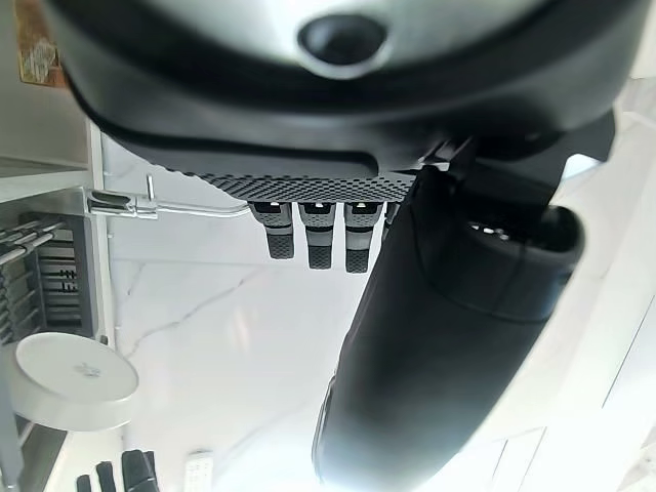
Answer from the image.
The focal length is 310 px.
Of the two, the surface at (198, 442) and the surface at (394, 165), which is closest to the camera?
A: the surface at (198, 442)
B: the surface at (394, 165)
B
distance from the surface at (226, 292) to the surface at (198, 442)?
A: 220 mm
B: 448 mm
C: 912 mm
B
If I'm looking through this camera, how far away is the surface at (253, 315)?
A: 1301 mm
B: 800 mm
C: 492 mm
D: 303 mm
B
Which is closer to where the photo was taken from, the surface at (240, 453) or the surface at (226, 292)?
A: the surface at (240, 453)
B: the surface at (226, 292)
B
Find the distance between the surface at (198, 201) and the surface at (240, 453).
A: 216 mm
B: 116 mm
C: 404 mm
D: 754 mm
D
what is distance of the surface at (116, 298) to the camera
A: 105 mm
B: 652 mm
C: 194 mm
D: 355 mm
B
